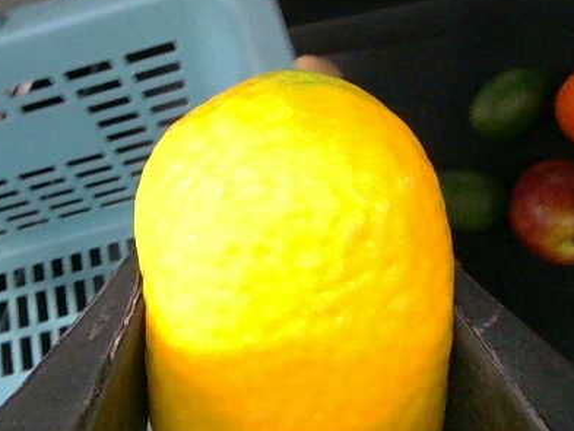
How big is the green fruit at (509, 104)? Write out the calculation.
Real size ≈ 6.8 cm
Endpoints: (509, 69), (509, 138)
Size in pixels = 138 - 69 = 69 px
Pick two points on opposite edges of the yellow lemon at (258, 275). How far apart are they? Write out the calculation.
Real size ≈ 4.2 cm
Endpoints: (143, 275), (453, 275)
Size in pixels = 453 - 143 = 310 px
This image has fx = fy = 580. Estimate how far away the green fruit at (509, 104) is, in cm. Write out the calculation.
Depth = focal length · real size / size in pixels = 580 · 6.8 / 69 = 57.2 cm
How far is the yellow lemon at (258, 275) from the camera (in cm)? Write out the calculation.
Depth = focal length · real size / size in pixels = 580 · 4.2 / 310 = 7.9 cm
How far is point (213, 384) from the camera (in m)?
0.07
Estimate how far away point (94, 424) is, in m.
0.06
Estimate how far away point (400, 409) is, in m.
0.07
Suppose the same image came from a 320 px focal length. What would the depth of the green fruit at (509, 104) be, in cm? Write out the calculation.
Depth = focal length · real size / size in pixels = 320 · 6.8 / 69 = 31.5 cm
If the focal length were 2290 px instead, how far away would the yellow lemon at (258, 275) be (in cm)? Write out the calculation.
Depth = focal length · real size / size in pixels = 2290 · 4.2 / 310 = 31.0 cm
